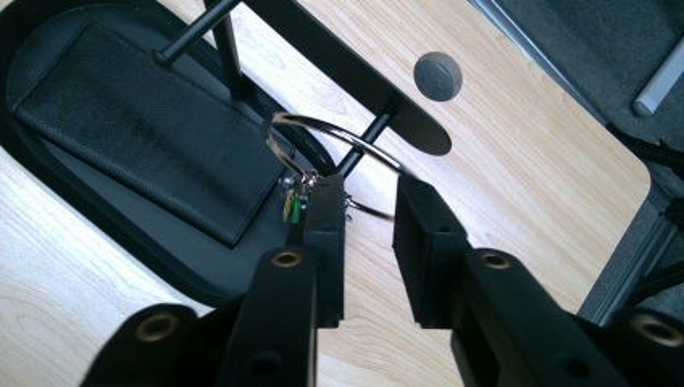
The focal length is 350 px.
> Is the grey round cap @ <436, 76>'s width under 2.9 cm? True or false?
False.
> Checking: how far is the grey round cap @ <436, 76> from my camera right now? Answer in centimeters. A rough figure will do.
The camera is 34 cm from the grey round cap @ <436, 76>.
